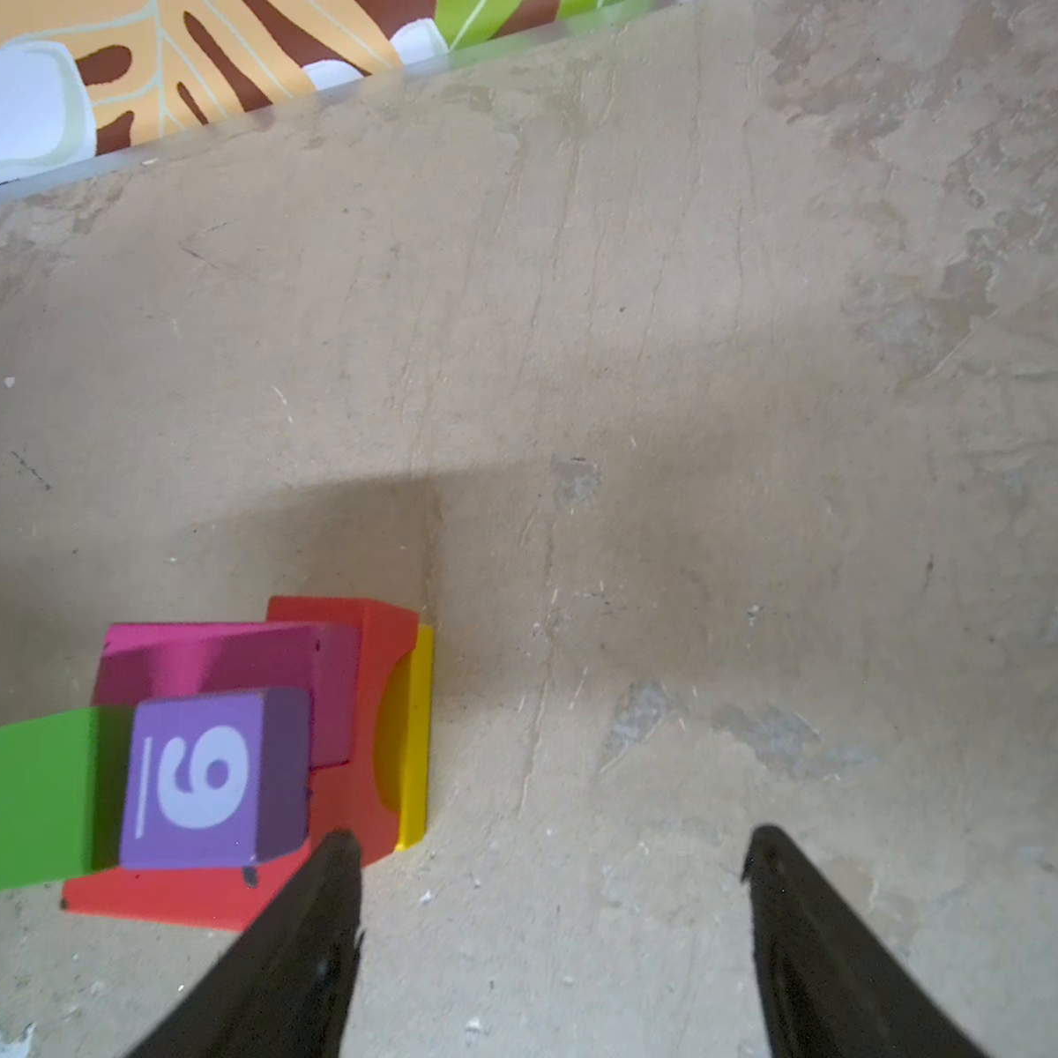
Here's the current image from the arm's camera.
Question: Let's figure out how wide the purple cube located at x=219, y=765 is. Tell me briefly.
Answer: Probably around 3.4 centimeters.

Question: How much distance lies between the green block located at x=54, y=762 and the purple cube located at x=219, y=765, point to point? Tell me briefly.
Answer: Close to 4.0 centimeters.

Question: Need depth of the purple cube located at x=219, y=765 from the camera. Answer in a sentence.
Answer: Its depth is about 11.2 centimeters.

